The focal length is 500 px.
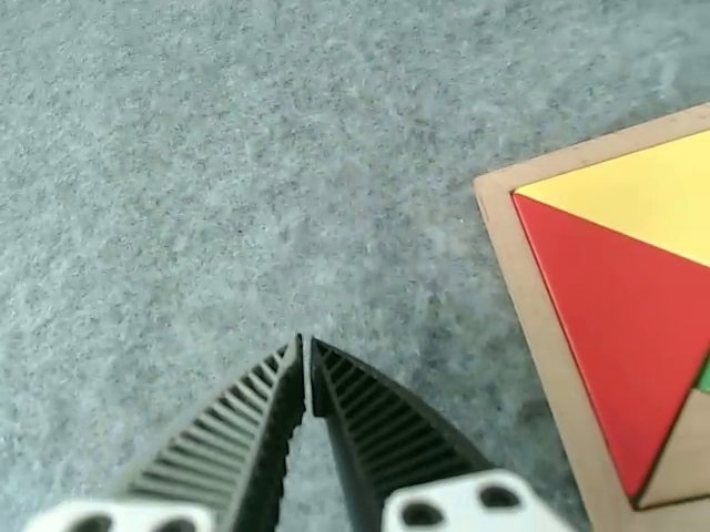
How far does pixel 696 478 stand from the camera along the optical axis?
0.399ft

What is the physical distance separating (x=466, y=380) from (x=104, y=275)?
0.142 m

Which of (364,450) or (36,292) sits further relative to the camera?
(36,292)

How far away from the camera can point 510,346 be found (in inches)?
5.75

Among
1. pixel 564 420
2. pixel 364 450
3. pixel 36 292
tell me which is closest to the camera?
pixel 364 450

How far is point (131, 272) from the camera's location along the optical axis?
19.3cm

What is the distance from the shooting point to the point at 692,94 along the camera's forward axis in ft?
0.511

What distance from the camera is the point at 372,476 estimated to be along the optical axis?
8.1 cm

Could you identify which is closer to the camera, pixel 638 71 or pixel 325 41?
pixel 638 71

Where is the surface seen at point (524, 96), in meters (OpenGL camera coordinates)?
(0.058, 0.059, -0.172)

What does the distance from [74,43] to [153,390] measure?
189 mm

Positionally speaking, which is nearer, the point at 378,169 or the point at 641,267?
the point at 641,267

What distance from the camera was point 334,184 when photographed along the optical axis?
18.1cm

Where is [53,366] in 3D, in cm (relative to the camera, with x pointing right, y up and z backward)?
(-11.2, -3.6, -18.8)

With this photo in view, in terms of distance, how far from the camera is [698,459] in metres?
0.123

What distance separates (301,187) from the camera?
184 mm

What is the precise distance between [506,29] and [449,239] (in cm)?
8.4

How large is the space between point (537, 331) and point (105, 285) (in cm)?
15.7

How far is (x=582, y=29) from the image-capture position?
17.5 centimetres

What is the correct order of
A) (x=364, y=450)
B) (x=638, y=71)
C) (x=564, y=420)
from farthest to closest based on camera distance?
(x=638, y=71) > (x=564, y=420) > (x=364, y=450)

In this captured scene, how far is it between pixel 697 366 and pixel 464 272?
6.5cm

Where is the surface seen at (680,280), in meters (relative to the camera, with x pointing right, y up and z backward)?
(0.089, -0.003, -0.137)

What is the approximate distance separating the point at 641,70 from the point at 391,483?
0.156 meters
